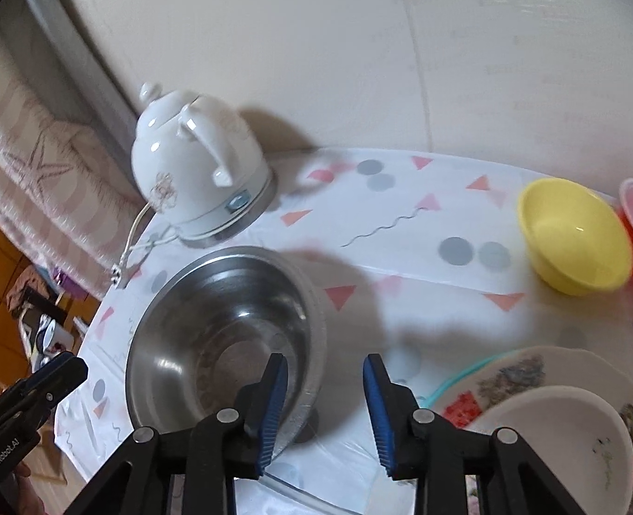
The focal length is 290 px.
- How much distance separates the camera from the flowered plate at <517, 370> in inches?
- 4.7 inches
- How much distance separates the camera from the white ceramic electric kettle at <196, 170> in inches?
- 10.0 inches
- How much distance separates the camera from the spot at <454, 251> in inches?
- 8.5 inches
- How much distance separates the camera from the spot at <394, 403> in inches?
- 3.2 inches
- How much distance separates the camera from the steel bowl at <226, 337> in inches?
- 9.1 inches
- How much distance separates the camera from the spot at <478, 287> in inches?
- 7.5 inches
